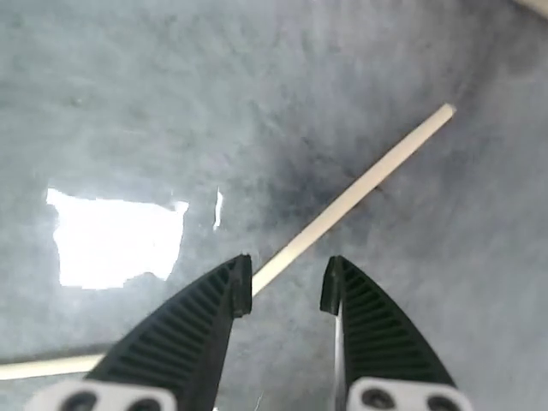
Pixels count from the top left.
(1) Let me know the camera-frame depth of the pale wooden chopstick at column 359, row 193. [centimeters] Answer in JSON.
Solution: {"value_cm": 14.2}
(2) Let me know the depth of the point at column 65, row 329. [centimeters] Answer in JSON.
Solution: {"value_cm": 16.0}
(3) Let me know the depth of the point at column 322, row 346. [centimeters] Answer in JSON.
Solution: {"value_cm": 16.0}
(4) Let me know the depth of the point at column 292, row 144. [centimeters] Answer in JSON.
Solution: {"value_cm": 14.0}
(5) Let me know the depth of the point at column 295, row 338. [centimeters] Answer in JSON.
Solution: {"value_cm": 15.9}
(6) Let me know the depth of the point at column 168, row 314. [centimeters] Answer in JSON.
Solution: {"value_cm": 9.8}
